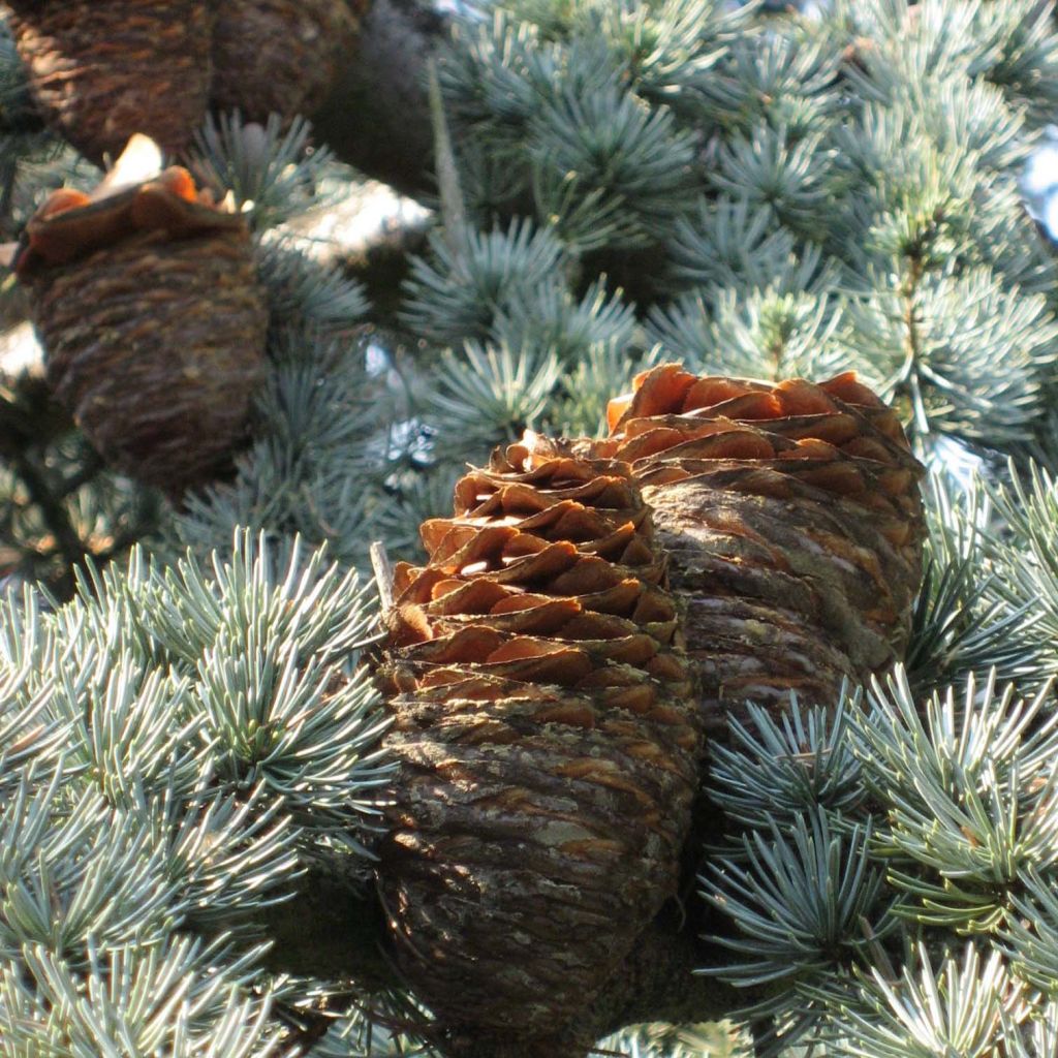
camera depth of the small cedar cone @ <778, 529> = 12.6 inches
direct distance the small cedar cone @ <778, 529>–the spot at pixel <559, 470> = 1.4 inches
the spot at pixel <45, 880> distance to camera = 10.4 inches
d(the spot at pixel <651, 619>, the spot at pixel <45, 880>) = 3.3 inches
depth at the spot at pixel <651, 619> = 11.6 inches
